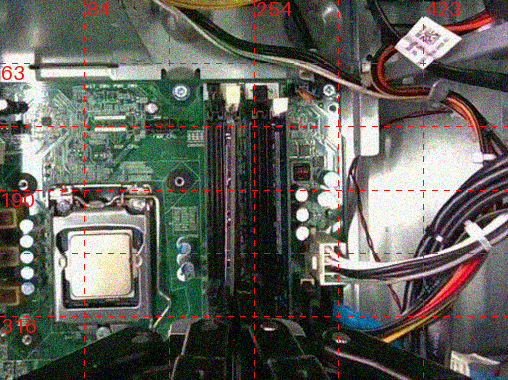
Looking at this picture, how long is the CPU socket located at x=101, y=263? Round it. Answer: about 7 cm
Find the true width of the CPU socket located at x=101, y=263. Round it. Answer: about 4 cm
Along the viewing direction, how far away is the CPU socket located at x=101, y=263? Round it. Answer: about 19 cm
